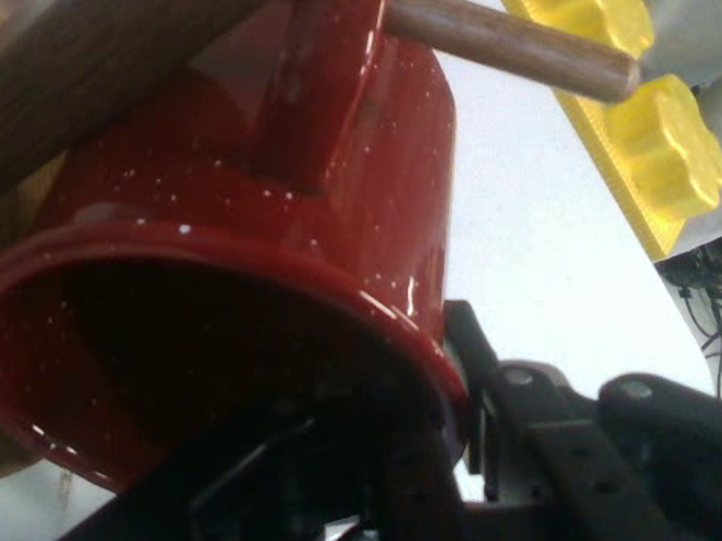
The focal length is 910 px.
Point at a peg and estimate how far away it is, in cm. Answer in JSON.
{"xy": [513, 46], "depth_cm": 15.9}
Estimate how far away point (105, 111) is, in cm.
17.7
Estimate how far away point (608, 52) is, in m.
0.16
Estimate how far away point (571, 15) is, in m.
0.82
